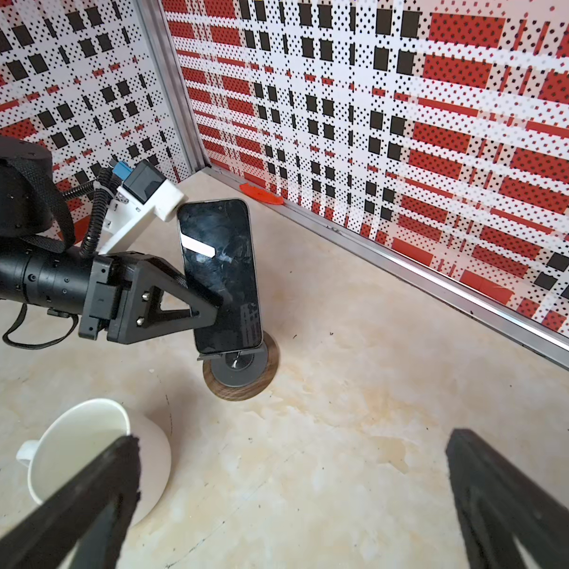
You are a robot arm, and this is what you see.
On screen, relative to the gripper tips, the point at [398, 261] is higher.
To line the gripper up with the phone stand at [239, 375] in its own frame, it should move 6cm to the left and 18cm down.
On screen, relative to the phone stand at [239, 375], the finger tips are lower.
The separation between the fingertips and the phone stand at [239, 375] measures 30cm.
